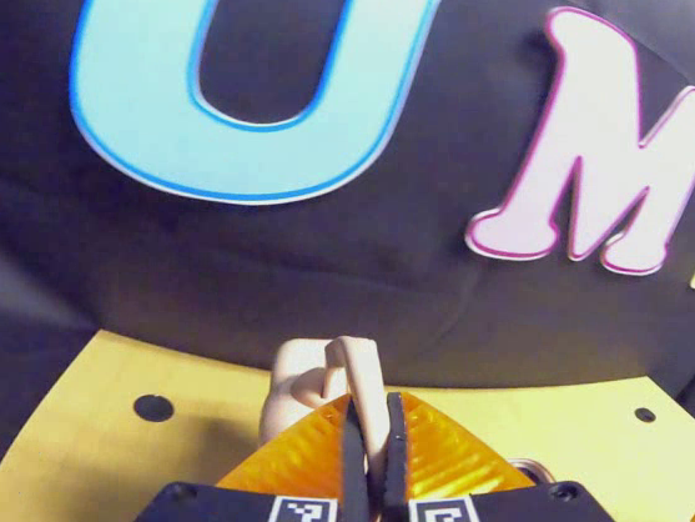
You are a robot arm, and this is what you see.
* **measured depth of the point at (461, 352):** 53 cm.
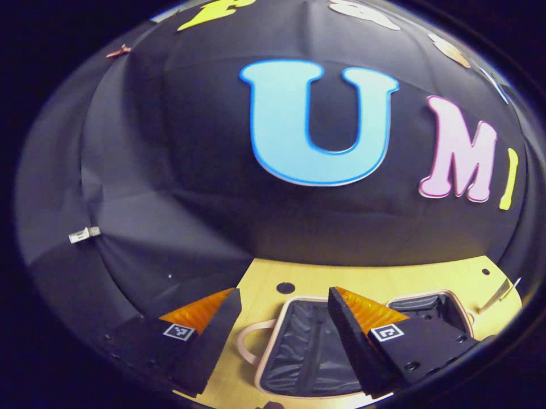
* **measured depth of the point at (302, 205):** 41 cm.
